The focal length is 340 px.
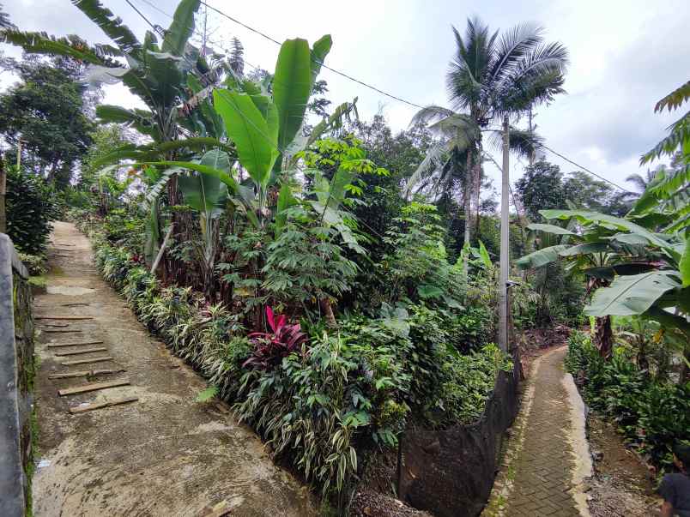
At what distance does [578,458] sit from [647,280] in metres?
3.29

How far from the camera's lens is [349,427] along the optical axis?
9.11 feet

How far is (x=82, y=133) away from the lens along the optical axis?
74.8ft

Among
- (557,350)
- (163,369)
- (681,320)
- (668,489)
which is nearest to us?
(668,489)

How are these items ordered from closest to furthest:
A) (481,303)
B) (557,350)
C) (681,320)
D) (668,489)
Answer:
(668,489) → (681,320) → (481,303) → (557,350)

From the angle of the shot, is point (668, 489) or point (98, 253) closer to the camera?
point (668, 489)

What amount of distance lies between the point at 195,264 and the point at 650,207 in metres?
7.28

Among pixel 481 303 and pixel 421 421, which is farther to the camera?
pixel 481 303

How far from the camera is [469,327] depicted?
6.70m

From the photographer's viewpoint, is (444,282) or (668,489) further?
(444,282)

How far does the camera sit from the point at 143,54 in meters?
5.93

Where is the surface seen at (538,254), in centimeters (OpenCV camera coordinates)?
(304, -7, 536)

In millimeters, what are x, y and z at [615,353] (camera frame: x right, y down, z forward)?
(5464, 1922, 6891)

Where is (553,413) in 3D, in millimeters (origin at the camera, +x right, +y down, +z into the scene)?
(3983, 2961, 6508)

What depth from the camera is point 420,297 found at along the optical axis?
587 cm

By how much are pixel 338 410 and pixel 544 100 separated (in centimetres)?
1028

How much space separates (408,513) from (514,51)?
14.1m

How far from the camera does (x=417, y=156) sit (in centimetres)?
1593

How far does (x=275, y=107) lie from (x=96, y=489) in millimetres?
4215

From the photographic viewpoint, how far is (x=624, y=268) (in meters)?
4.61

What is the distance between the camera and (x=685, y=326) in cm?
348

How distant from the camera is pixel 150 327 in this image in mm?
5906

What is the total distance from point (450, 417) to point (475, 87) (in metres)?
11.7
